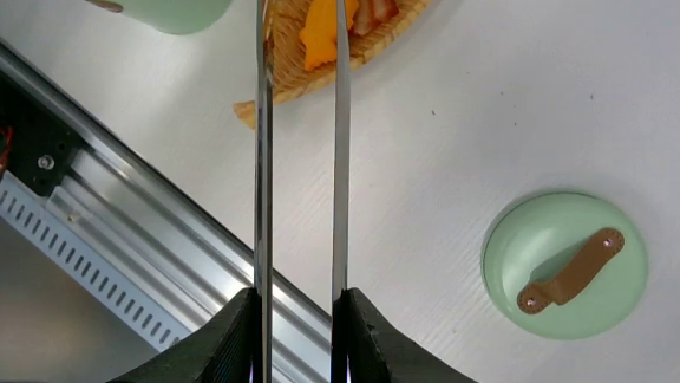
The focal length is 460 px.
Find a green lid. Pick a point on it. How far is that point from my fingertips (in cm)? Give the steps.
Where the fingertips would meet: at (298, 293), depth ≈ 14.9 cm
Green lid: at (535, 242), depth ≈ 32.4 cm
Ahead = object depth − fingertip depth = 32.4 − 14.9 = 17.5 cm
Right of the fingertips ≈ 16.2 cm
Down from the fingertips ≈ -1.1 cm
Straight-line distance = √(ahead² + right² + down²) = √(17.5² + 16.2² + (-1.1)²) = 23.9 cm
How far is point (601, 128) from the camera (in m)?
0.322
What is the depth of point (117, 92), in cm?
40.0
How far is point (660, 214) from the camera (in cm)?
32.4
